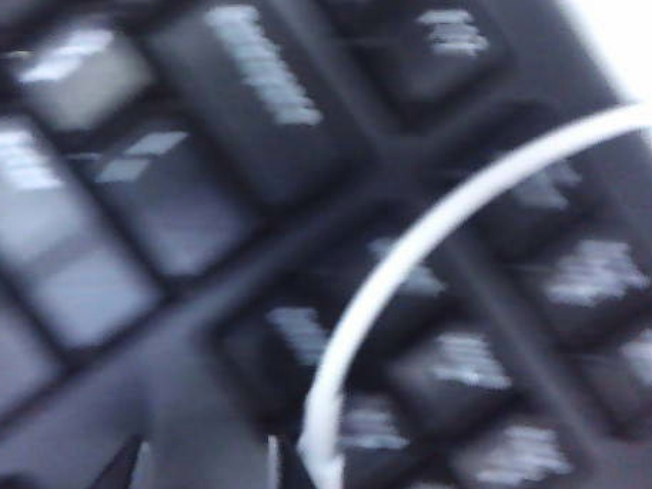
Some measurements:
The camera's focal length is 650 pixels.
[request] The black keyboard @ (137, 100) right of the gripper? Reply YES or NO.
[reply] NO
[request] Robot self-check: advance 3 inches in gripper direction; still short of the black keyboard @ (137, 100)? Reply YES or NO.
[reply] NO
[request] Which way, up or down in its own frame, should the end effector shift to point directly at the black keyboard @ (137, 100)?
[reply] up
